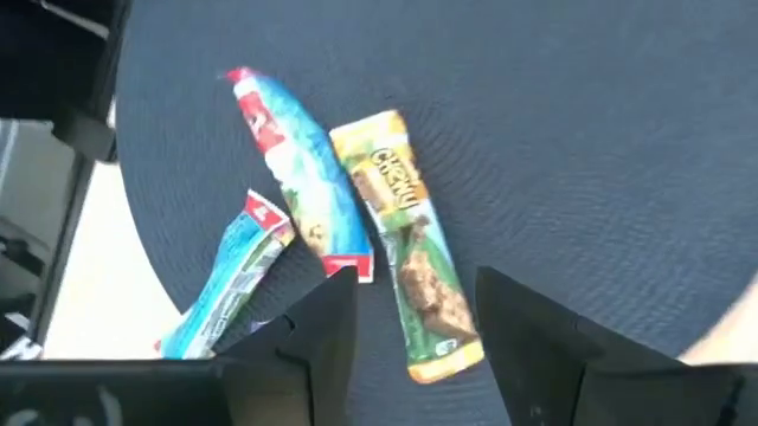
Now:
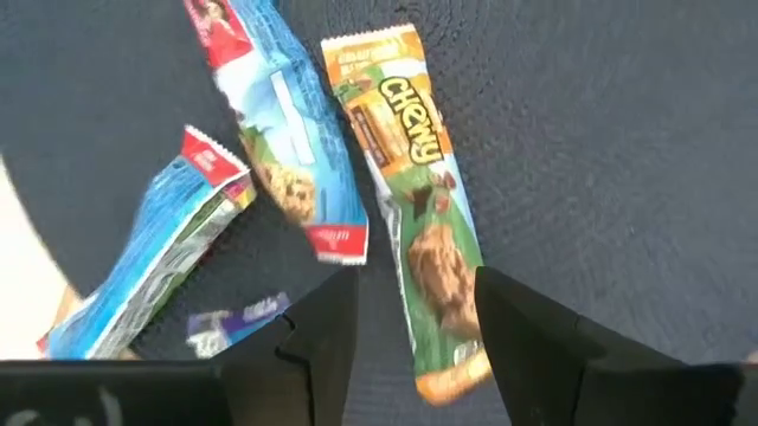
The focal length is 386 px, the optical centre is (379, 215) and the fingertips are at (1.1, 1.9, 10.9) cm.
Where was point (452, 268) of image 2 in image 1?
[430, 282]
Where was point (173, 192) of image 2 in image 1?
[239, 236]
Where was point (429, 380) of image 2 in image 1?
[419, 368]
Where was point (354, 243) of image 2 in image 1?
[362, 267]
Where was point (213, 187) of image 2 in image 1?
[265, 231]
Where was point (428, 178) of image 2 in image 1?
[408, 218]
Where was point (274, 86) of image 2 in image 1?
[302, 161]
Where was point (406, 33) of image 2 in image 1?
[390, 117]
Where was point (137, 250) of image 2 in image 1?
[217, 277]
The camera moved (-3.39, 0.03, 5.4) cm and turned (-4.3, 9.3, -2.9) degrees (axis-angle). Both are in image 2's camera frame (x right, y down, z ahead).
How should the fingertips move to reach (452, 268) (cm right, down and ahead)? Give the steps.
Same point in image 1: (430, 282)
Lens distortion: small
Without the rotation = (430, 282) rotated by (4.3, -9.3, 2.9) degrees = (364, 253)
Disparity in x = 364 − 452 = -88 px
Pixels from centre = 364 − 379 = -15 px
Depth = (focal length × move right − pixels from centre × move ahead) ÷ disparity = (386 × (-3.39) − (-15) × 5.4) ÷ (-88) = (-1308.54 − (-81)) ÷ (-88) = -1227.54 ÷ (-88) = 13.9 cm
Right of the camera = (x − centre x) × depth ÷ focal length = (452 − 379) × 13.9 ÷ 386 = 2.6 cm
Down from the camera = (y − centre y) × depth ÷ focal length = (268 − 215) × 13.9 ÷ 386 = 1.9 cm
Offset = (right, down, depth) − fingertips = (2.6, 1.9, 13.9) − (1.1, 1.9, 10.9) = (1.5, 0.0, 3.0) cm
Between the fingers? no
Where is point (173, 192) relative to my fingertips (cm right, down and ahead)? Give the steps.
Same point in image 1: (239, 236)
Lens distortion: small
Without the rotation = (239, 236) rotated by (4.3, -9.3, 2.9) degrees = (163, 198)
Disparity in x = 163 − 173 = -10 px
Pixels from centre = 163 − 379 = -216 px
Depth = (focal length × move right − pixels from centre × move ahead) ÷ disparity = (386 × (-3.39) − (-216) × 5.4) ÷ (-10) = (-1308.54 − (-1166.4)) ÷ (-10) = -142.14 ÷ (-10) = 14.2 cm
Right of the camera = (x − centre x) × depth ÷ focal length = (173 − 379) × 14.2 ÷ 386 = -7.6 cm
Down from the camera = (y − centre y) × depth ÷ focal length = (192 − 215) × 14.2 ÷ 386 = -0.8 cm
Offset = (right, down, depth) − fingertips = (-7.6, -0.8, 14.2) − (1.1, 1.9, 10.9) = (-8.7, -2.7, 3.3) cm
Between the fingers? no
